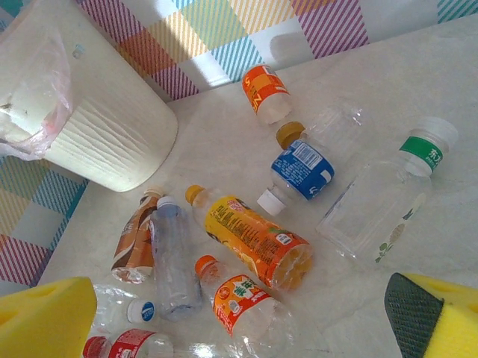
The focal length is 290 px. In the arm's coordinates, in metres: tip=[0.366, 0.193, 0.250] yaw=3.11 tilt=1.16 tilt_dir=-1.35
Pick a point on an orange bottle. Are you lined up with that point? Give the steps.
Orange bottle: pixel (267, 94)
Going straight down, the gripper lands at: (377, 355)
Error right in the image ≈ -0.050 m
Error up in the image ≈ 0.323 m
Image right, in the arm's axes = (cos(yaw), sin(yaw)) = (cos(3.11), sin(3.11)) = (-1.000, 0.032)
Image up, in the arm's axes = (-sin(yaw), cos(yaw)) = (-0.032, -1.000)
Move = error right × image right + error up × image up = -0.050 × (-1.000, 0.032) + 0.323 × (-0.032, -1.000) = (0.040, -0.325) m
Target = tip + move = (0.366, 0.193) + (0.040, -0.325) = (0.406, -0.132) m
Length of the move = √(0.040² + (-0.325)²) = 0.327 m
Lined up (within 0.02 m)? 0.327 ≥ 0.02, so no
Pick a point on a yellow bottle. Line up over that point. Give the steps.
Yellow bottle: pixel (253, 242)
Going straight down, the gripper lands at: (377, 355)
Error right in the image ≈ -0.085 m
Error up in the image ≈ 0.103 m
Image right, in the arm's axes = (cos(yaw), sin(yaw)) = (cos(3.11), sin(3.11)) = (-1.000, 0.032)
Image up, in the arm's axes = (-sin(yaw), cos(yaw)) = (-0.032, -1.000)
Move = error right × image right + error up × image up = -0.085 × (-1.000, 0.032) + 0.103 × (-0.032, -1.000) = (0.082, -0.106) m
Target = tip + move = (0.366, 0.193) + (0.082, -0.106) = (0.448, 0.087) m
Length of the move = √(0.082² + (-0.106)²) = 0.134 m
Lined up before the move (within 0.02 m)? 0.134 ≥ 0.02, so no
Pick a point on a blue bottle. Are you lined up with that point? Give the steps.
Blue bottle: pixel (302, 170)
Going straight down, the gripper lands at: (377, 355)
Error right in the image ≈ -0.021 m
Error up in the image ≈ 0.174 m
Image right, in the arm's axes = (cos(yaw), sin(yaw)) = (cos(3.11), sin(3.11)) = (-1.000, 0.032)
Image up, in the arm's axes = (-sin(yaw), cos(yaw)) = (-0.032, -1.000)
Move = error right × image right + error up × image up = -0.021 × (-1.000, 0.032) + 0.174 × (-0.032, -1.000) = (0.015, -0.175) m
Target = tip + move = (0.366, 0.193) + (0.015, -0.175) = (0.381, 0.018) m
Length of the move = √(0.015² + (-0.175)²) = 0.176 m
Lined up (within 0.02 m)? 0.176 ≥ 0.02, so no
